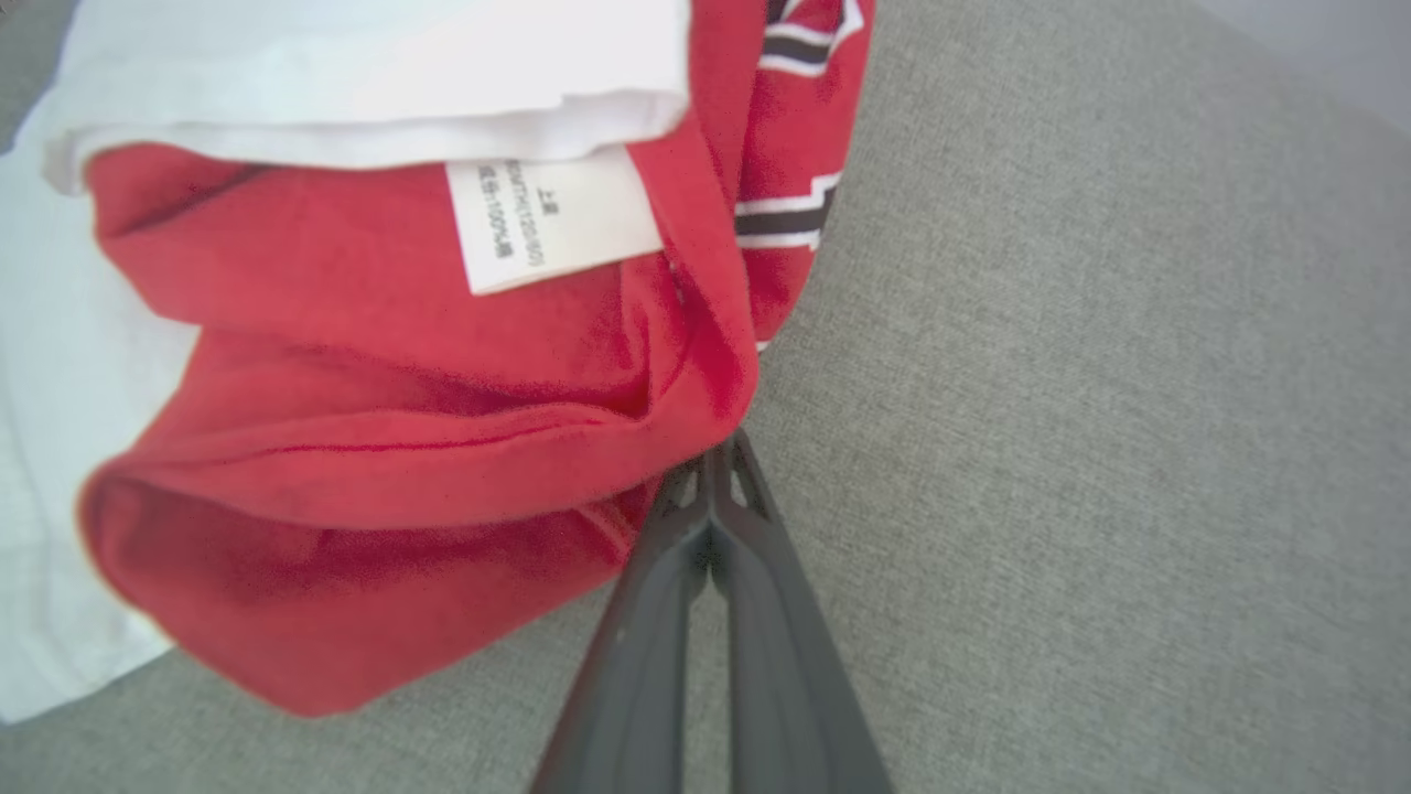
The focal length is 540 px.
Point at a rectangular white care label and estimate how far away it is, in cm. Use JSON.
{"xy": [552, 214], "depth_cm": 8.8}
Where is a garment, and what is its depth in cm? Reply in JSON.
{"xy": [442, 440], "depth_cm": 7.9}
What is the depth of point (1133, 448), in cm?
11.7
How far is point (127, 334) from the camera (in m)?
0.11
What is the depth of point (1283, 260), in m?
0.14
